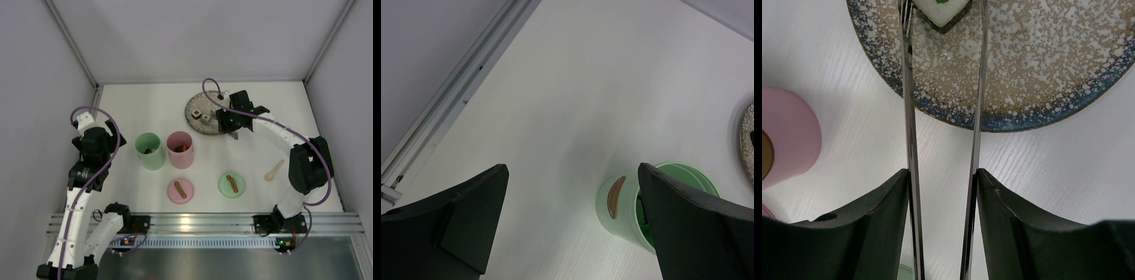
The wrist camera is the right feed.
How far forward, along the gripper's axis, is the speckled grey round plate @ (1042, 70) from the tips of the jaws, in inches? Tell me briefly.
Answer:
4.2 inches in the pointing direction.
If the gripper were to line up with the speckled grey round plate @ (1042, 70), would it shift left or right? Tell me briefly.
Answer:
Right, judging by the image.
